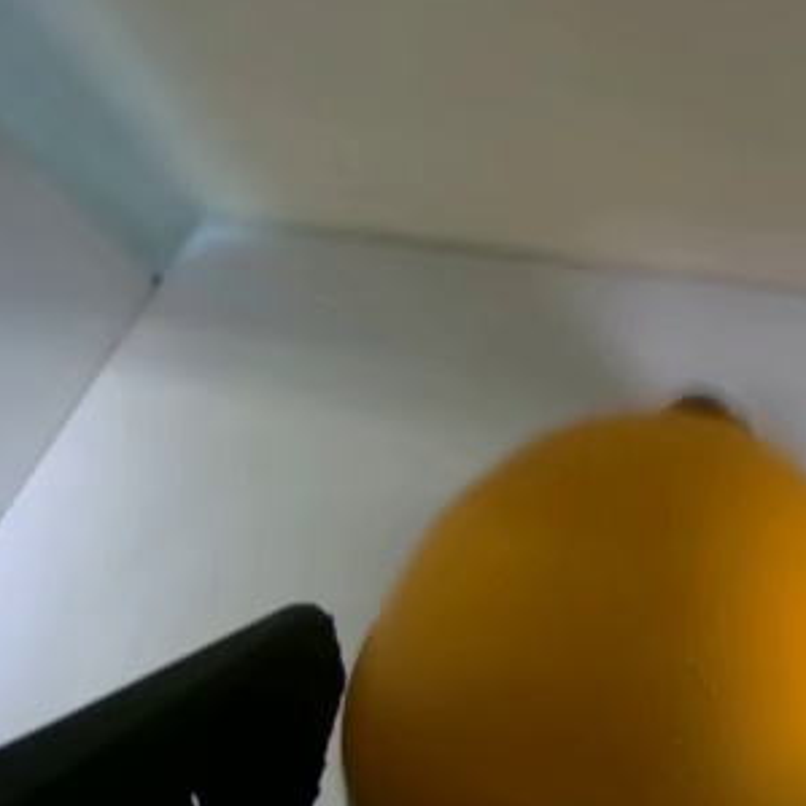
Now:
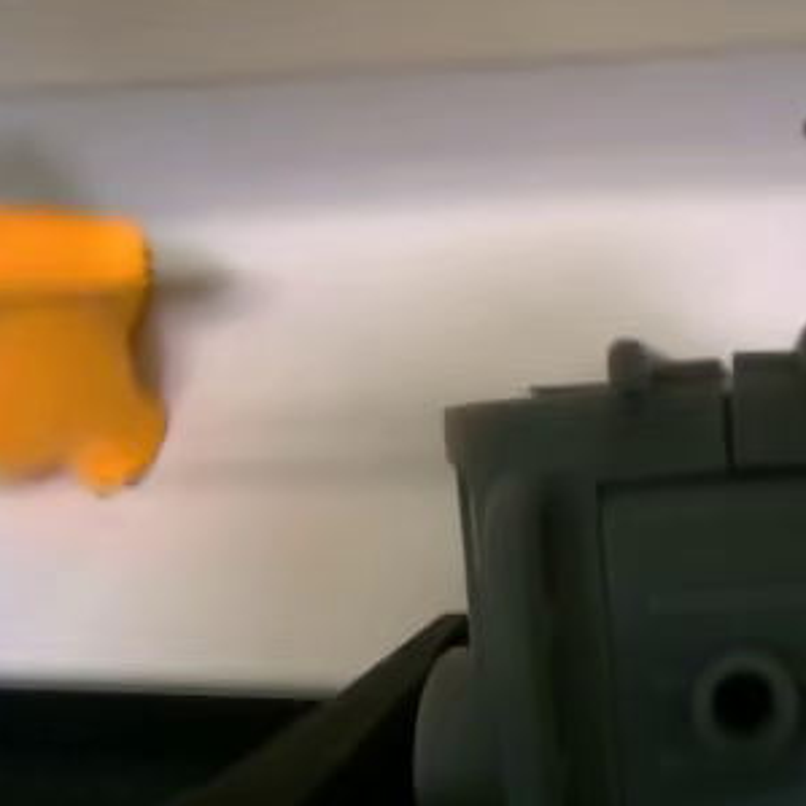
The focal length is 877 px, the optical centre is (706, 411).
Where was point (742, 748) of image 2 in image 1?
moved
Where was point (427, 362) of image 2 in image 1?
out of view
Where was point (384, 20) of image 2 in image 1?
out of view
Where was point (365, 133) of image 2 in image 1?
out of view
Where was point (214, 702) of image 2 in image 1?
out of view
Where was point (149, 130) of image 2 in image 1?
[759, 360]
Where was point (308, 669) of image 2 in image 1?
out of view
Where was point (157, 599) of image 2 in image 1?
out of view
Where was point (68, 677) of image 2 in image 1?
out of view
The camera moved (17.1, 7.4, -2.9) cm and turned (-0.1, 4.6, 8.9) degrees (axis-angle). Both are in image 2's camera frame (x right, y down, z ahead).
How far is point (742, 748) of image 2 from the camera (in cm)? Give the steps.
In image 1: it moved, so can't triangulate
Depth ≈ 6.1 cm
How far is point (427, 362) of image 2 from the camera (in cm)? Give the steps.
In image 1: out of view, so can't triangulate
Depth ≈ 22.1 cm
